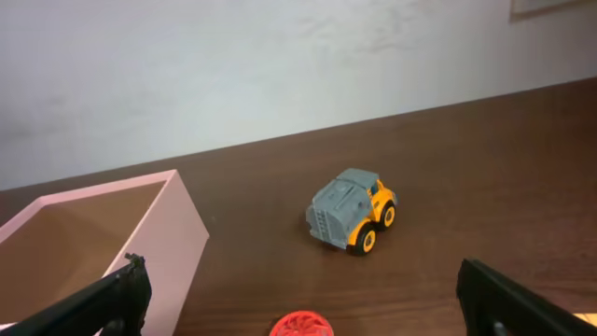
From the tips of the fingers, how far is it to the truck? Give it in cm.
19.6
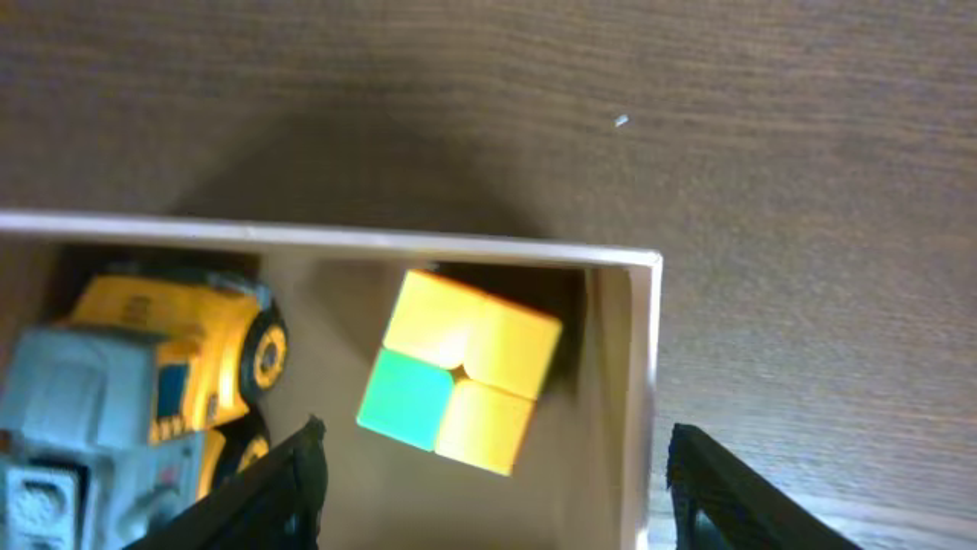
From the tips of the fingers, how far is it to the truck? Give it in cm.
10.2
